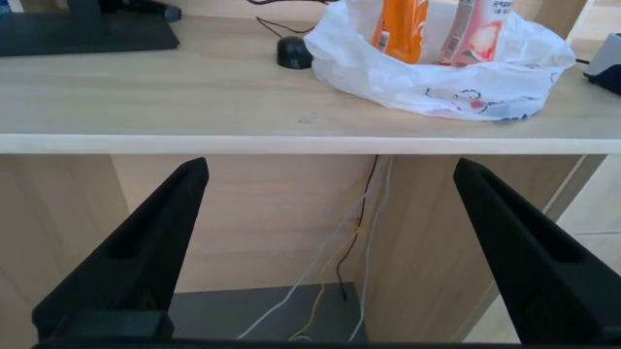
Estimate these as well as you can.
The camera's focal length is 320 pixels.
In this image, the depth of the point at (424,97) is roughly 325 mm.
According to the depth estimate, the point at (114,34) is 455 mm from the camera.
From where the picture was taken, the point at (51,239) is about 578 mm away.
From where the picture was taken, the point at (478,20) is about 368 mm away.
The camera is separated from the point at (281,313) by 1134 mm.
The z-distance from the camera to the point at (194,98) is 343 mm.
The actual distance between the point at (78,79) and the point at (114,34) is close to 134 mm.
